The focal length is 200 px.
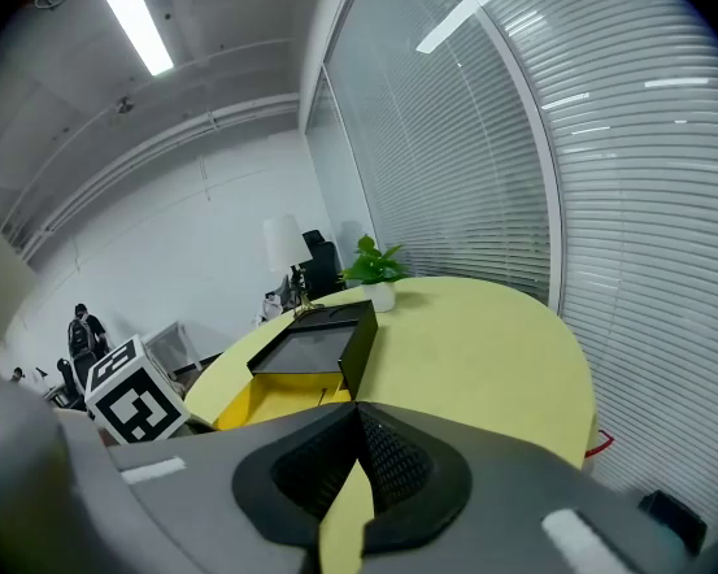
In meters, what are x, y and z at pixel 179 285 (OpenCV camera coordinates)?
(-2.303, -0.068, 2.006)

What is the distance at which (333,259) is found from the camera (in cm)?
244.9

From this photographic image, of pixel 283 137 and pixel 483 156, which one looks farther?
pixel 283 137

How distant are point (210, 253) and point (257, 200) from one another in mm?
890

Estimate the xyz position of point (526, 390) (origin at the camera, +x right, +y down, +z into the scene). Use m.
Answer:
(0.240, 0.142, 0.205)

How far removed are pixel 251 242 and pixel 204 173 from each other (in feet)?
3.752

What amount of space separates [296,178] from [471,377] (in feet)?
9.118

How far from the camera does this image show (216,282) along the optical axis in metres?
2.173

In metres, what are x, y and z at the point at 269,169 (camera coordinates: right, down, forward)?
(-1.142, -1.531, 2.221)

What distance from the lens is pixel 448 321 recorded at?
17.70 inches

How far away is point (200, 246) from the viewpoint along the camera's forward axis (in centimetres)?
206.0

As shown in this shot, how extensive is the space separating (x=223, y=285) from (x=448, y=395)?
2705 mm

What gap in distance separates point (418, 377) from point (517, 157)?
63.0cm

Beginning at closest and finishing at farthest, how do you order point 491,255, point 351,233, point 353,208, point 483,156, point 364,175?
1. point 483,156
2. point 491,255
3. point 364,175
4. point 353,208
5. point 351,233

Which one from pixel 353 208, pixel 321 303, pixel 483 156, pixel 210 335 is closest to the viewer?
pixel 483 156

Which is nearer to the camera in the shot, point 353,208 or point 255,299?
point 353,208

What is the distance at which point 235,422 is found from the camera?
0.843 feet

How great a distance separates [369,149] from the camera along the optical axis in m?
1.065

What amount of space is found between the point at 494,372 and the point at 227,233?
277.7 centimetres

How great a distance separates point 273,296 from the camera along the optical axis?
2.020 meters

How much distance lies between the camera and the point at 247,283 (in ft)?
7.570

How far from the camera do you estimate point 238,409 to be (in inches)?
10.78

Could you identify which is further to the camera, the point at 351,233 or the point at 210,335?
the point at 210,335
